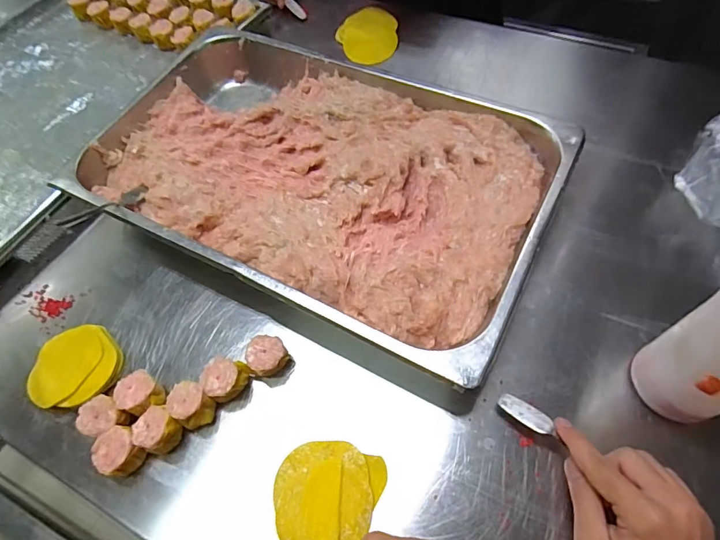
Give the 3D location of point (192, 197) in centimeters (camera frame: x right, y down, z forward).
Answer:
(-18.7, -8.1, 49.2)

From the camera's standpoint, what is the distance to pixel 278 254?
448mm

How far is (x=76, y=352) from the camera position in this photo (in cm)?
45.1

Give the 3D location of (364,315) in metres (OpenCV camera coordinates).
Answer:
(0.005, 0.043, 0.410)

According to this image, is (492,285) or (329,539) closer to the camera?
(329,539)

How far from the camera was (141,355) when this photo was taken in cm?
46.0

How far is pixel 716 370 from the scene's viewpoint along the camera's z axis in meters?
0.317

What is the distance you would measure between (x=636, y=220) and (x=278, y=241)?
1.332 ft

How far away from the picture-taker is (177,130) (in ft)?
1.863

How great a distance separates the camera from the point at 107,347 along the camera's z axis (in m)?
0.454

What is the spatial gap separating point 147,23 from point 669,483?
882 mm

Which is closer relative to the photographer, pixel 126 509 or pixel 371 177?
pixel 126 509

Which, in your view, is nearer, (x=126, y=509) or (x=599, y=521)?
(x=599, y=521)

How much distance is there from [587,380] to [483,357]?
0.407 ft

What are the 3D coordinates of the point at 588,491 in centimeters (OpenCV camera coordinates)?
(17.3, 16.8, 33.3)

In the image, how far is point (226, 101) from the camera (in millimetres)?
652

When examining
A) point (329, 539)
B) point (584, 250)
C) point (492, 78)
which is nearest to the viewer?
point (329, 539)

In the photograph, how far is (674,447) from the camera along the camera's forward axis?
0.380m

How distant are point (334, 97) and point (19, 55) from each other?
57.2cm

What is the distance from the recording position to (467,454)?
38.8 cm

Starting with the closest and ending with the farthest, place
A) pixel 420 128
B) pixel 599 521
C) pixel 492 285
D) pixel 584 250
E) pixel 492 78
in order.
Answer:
pixel 599 521 < pixel 492 285 < pixel 584 250 < pixel 420 128 < pixel 492 78

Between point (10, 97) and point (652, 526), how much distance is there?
95.4 centimetres

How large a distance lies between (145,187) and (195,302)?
0.151 meters
